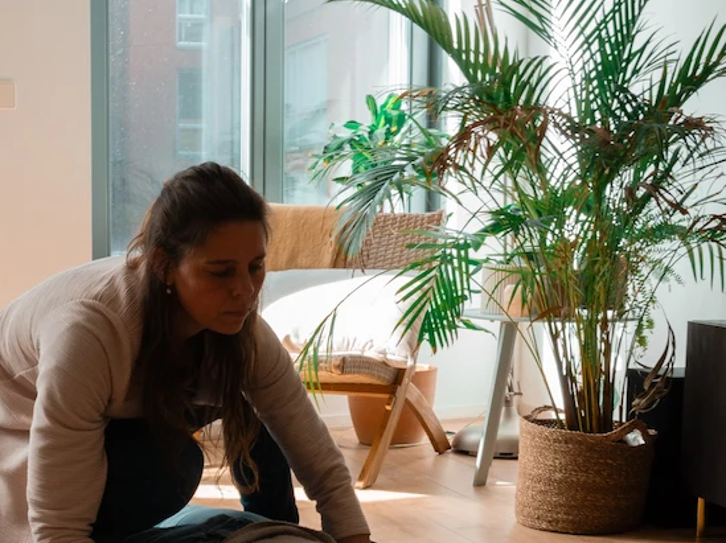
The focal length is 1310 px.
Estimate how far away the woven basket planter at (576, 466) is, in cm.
325.2
